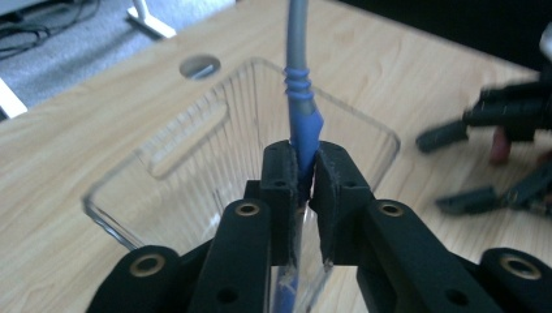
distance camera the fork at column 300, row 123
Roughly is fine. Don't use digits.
Ten centimetres.
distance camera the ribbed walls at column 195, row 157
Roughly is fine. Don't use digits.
Fifteen centimetres.
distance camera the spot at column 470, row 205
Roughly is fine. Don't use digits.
Twenty centimetres.
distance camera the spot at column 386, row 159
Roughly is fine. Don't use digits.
Fourteen centimetres.
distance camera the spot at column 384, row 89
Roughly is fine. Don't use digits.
Thirty-two centimetres.
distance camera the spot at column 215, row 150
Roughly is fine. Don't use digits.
Sixteen centimetres.
